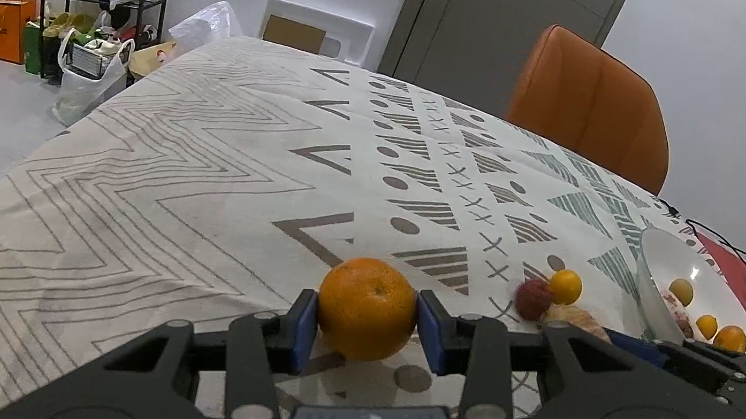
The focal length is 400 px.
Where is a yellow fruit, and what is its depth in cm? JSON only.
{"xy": [366, 302], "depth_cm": 12.8}
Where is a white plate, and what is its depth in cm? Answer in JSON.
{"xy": [666, 258], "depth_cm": 30.8}
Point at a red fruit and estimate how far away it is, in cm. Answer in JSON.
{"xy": [535, 297], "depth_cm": 21.4}
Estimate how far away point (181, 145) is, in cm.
22.9
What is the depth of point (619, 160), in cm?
77.5
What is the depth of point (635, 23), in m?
1.267
